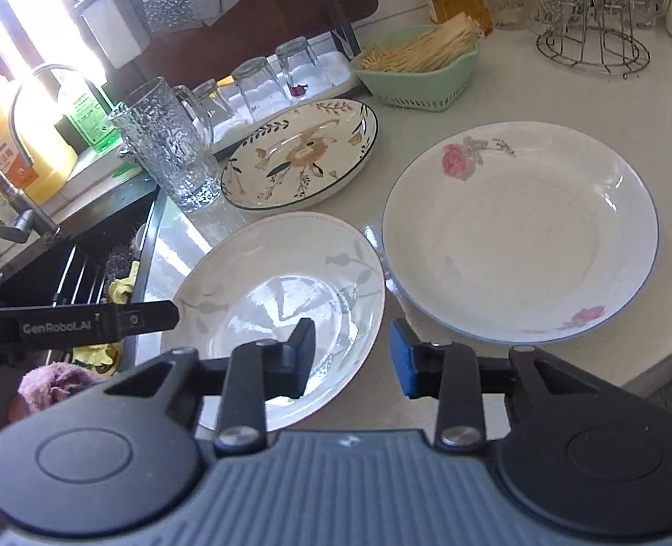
Prompt: In this image, which is closer: the spot at pixel (287, 248) or the spot at pixel (604, 277)? Answer in JSON.
Response: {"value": "spot at pixel (604, 277)"}

Prompt: Let me know the depth of the spot at pixel (328, 384). I need it in cm. Answer in JSON.
Response: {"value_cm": 22.3}

Prompt: Which of these two is further from the camera: the spot at pixel (263, 169), the spot at pixel (319, 257)? Answer in JSON.
Response: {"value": "spot at pixel (263, 169)"}

Prompt: The spot at pixel (283, 221) to the spot at pixel (415, 197), how far in cm? Answer in JSON.
Response: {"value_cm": 11.0}

Prompt: What's the distance between the spot at pixel (328, 384) and the spot at pixel (287, 248) in cm? Answer in JSON.
Response: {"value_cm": 13.0}

Prompt: Taking 70 centimeters as the threshold, is the spot at pixel (283, 221) beyond it from the camera? Answer in JSON.
Response: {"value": false}

